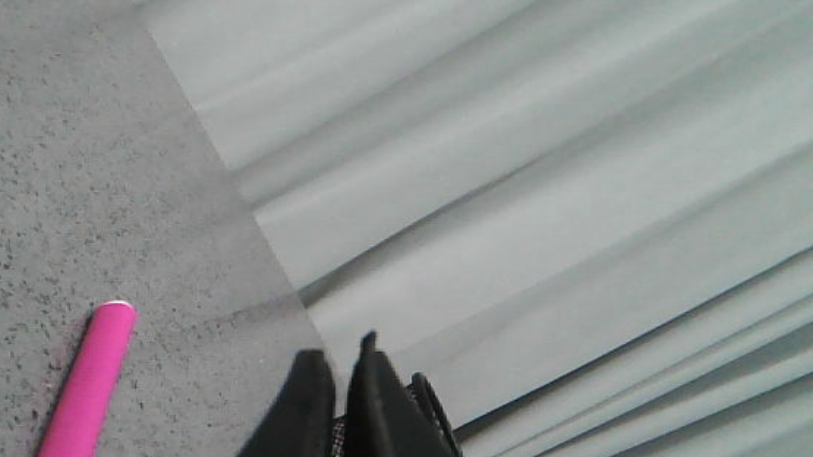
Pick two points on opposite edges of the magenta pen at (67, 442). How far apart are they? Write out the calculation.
Real span: about 1.6 cm
Endpoints: (44, 434), (94, 452)
Span in the image = sqrt((94 - 44)^2 + (452 - 434)^2) = 53 px
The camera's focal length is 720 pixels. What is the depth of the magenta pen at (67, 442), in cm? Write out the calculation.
Distance = focal length * real span / span in the image = 720 * 1.6 / 53 = 21.7 cm
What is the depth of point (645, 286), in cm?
75.2
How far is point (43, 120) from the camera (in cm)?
32.6
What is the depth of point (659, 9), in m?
0.612
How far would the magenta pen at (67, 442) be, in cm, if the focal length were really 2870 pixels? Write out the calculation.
Distance = focal length * real span / span in the image = 2870 * 1.6 / 53 = 86.6 cm
